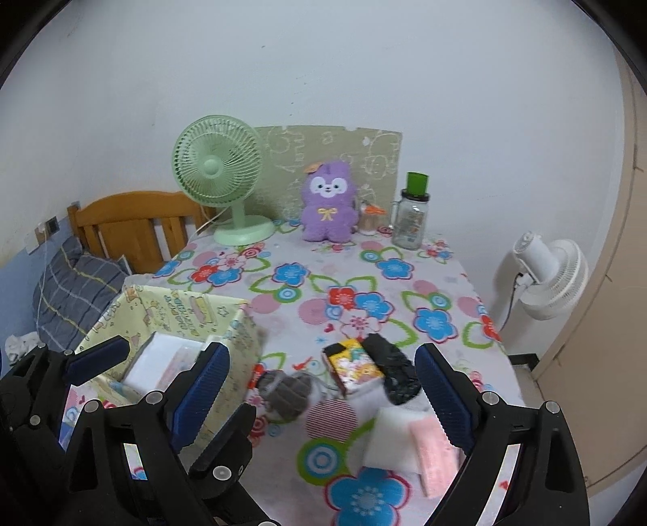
**Question:** How far does the camera sit from the point at (465, 110)?
A: 0.49 metres
B: 0.72 metres
**Answer:** A

**Question:** What's the depth to the point at (254, 276)?
A: 1.00 metres
B: 2.04 metres
C: 0.49 metres
D: 4.18 metres
**Answer:** C

**Question:** the depth at the point at (294, 77)?
A: 0.89 metres
B: 1.56 metres
C: 0.51 metres
D: 0.29 metres
**Answer:** C

**Question:** Can you tell how far the point at (502, 165) is from the camera?
A: 0.55 metres
B: 0.27 metres
**Answer:** A

**Question:** Need depth of the point at (210, 460) from the camera.
A: 0.30 metres
B: 0.07 metres
C: 0.14 metres
D: 0.03 metres
**Answer:** B

**Question:** In three-dimensional space, how far apart are the point at (502, 165) and the point at (210, 460)?
A: 1.63 metres
B: 0.87 metres
**Answer:** B

